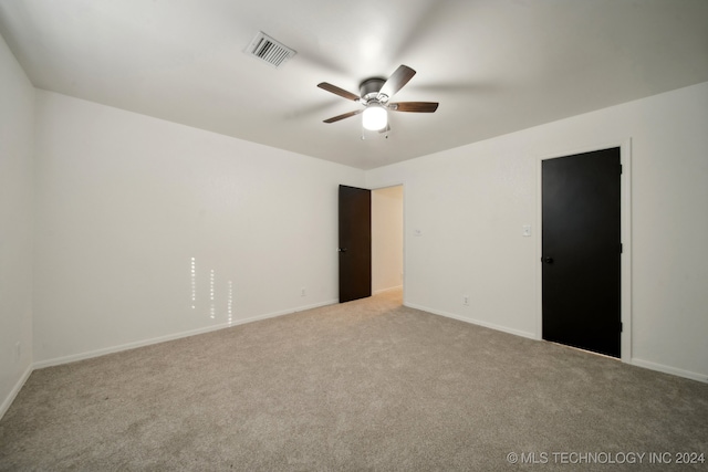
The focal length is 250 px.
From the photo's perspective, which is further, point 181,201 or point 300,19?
point 181,201

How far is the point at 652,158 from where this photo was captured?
7.79 feet

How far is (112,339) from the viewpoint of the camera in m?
2.65

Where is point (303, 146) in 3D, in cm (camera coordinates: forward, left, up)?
(379, 75, 134)

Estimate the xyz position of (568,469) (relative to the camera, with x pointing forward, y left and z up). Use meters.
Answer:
(1.37, -1.15, -1.26)

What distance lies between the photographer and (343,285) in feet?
15.0

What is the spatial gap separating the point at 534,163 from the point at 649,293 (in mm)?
1684

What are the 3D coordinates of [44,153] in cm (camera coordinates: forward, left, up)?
(237, 288, 77)

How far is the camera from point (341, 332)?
3217 mm

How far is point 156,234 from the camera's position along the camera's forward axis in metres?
2.90

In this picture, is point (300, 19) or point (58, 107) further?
point (58, 107)

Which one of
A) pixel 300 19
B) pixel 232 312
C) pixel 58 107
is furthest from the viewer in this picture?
pixel 232 312

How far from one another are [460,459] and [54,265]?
370 centimetres

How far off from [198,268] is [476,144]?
160 inches

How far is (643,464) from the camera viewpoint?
138cm

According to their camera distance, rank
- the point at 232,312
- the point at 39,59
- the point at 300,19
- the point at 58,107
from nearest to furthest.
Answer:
the point at 300,19
the point at 39,59
the point at 58,107
the point at 232,312

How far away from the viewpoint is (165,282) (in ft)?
9.68

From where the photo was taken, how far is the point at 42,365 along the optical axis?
2.32m

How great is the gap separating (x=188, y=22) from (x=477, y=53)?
193 cm

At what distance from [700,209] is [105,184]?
557 centimetres

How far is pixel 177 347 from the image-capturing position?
109 inches

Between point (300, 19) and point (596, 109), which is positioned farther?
point (596, 109)

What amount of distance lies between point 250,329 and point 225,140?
8.27ft
